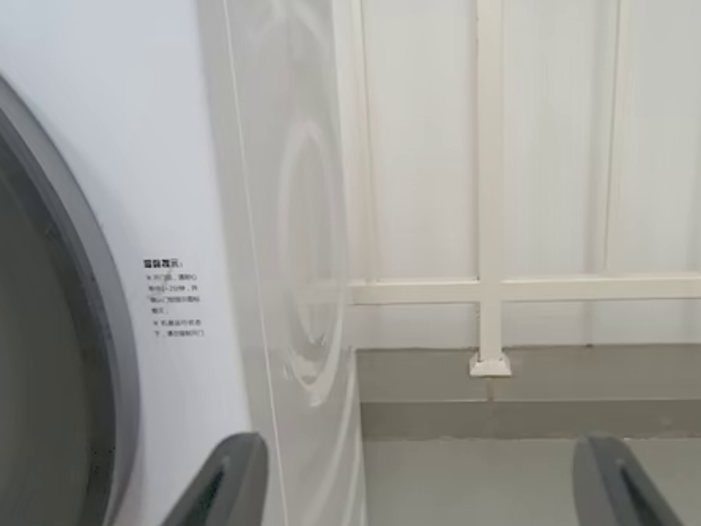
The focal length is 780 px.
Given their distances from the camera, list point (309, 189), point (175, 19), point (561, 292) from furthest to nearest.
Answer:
point (561, 292), point (309, 189), point (175, 19)

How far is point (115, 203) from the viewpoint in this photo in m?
0.45

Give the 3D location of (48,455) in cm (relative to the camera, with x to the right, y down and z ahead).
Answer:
(-18.1, 11.5, 45.7)

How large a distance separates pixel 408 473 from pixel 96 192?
35.41 inches

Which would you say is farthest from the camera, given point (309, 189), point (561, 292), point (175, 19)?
point (561, 292)

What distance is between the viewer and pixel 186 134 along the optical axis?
441 mm

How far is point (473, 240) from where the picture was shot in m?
1.48

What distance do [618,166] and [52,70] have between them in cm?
115.7

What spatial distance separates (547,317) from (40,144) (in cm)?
125.6

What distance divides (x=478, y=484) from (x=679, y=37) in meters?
0.85

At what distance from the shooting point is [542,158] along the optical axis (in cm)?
145.6

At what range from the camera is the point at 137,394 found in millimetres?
474

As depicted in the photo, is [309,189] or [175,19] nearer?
[175,19]

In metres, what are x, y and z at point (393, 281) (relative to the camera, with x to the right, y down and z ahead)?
(0.077, 0.036, 1.467)

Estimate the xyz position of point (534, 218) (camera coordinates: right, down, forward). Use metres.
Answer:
(0.346, -0.083, 1.479)

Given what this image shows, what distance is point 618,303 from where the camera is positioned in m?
1.52

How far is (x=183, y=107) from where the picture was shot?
0.44 meters

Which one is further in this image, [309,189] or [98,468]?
[309,189]

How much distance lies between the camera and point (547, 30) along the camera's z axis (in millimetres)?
1414

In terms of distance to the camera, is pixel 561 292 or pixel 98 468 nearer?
pixel 98 468

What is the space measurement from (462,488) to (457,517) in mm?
87

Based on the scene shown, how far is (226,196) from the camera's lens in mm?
458

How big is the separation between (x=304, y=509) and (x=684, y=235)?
3.588 ft
